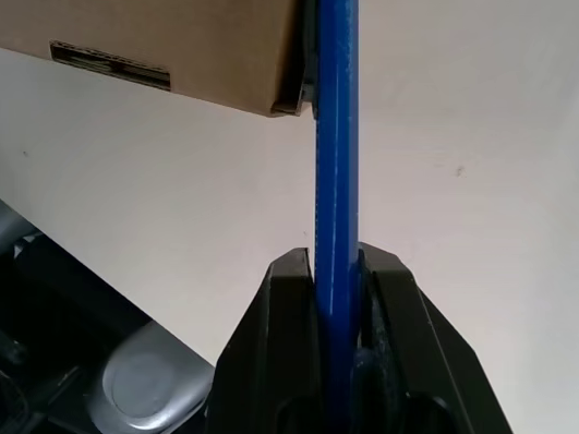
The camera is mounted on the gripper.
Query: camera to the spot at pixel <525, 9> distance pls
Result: 0.139 m
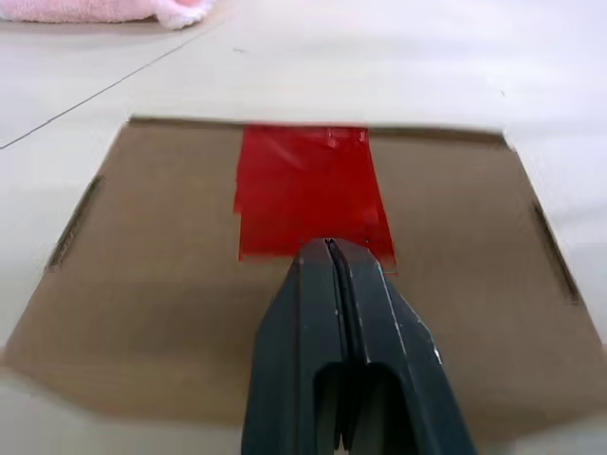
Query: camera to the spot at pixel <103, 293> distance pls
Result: 0.095 m
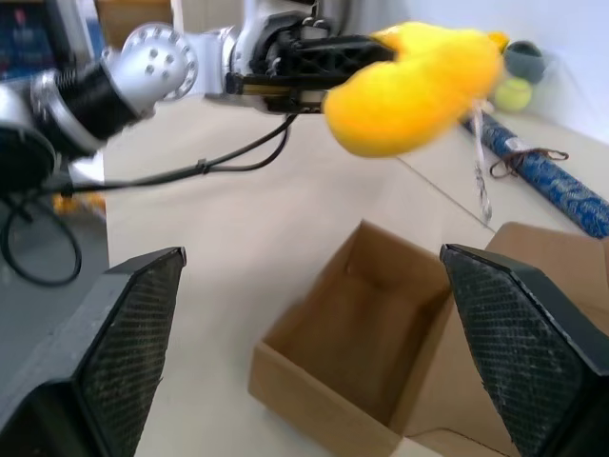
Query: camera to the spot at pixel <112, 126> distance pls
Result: 0.271 m
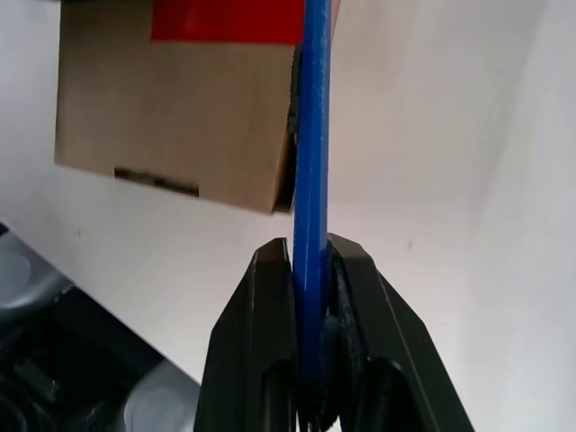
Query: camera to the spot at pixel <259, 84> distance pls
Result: 0.122 m
